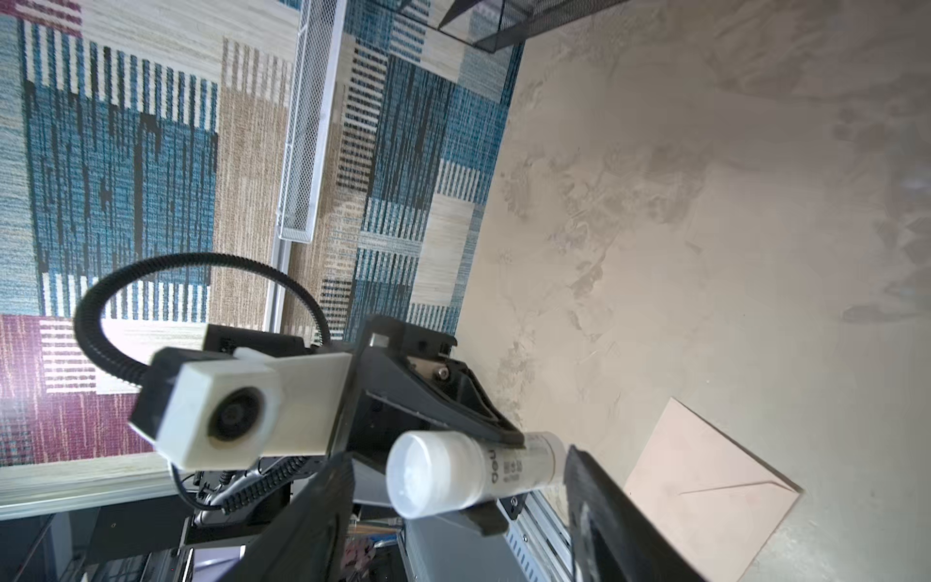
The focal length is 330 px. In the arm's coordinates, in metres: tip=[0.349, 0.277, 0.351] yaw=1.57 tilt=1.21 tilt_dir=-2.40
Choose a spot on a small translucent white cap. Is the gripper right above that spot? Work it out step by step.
Small translucent white cap: pixel (434, 476)
Spot straight below the gripper: (829, 419)
Error right in the picture ≈ -0.018 m
Error up in the picture ≈ -0.003 m
Picture right, in the arm's axes = (cos(yaw), sin(yaw)) = (cos(1.57), sin(1.57)) = (0.001, 1.000)
Picture up, in the arm's axes = (-sin(yaw), cos(yaw)) = (-1.000, 0.001)
Move = error right × picture right + error up × picture up = -0.018 × (0.001, 1.000) + (-0.003) × (-1.000, 0.001) = (0.003, -0.018) m
Target = tip + move = (0.349, 0.277) + (0.003, -0.018) = (0.352, 0.259) m
Distance to move = √(0.003² + (-0.018)²) = 0.018 m
Lined up (within 0.02 m)? 0.018 < 0.02, so yes
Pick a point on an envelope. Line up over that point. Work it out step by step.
Envelope: pixel (715, 502)
Spot straight below the gripper: (829, 419)
Error right in the picture ≈ -0.093 m
Error up in the picture ≈ -0.073 m
Picture right, in the arm's axes = (cos(yaw), sin(yaw)) = (cos(1.57), sin(1.57)) = (0.001, 1.000)
Picture up, in the arm's axes = (-sin(yaw), cos(yaw)) = (-1.000, 0.001)
Move = error right × picture right + error up × picture up = -0.093 × (0.001, 1.000) + (-0.073) × (-1.000, 0.001) = (0.073, -0.093) m
Target = tip + move = (0.349, 0.277) + (0.073, -0.093) = (0.422, 0.184) m
Distance to move = √(0.073² + (-0.093)²) = 0.118 m
Lined up already (within 0.02 m)? 0.118 ≥ 0.02, so no
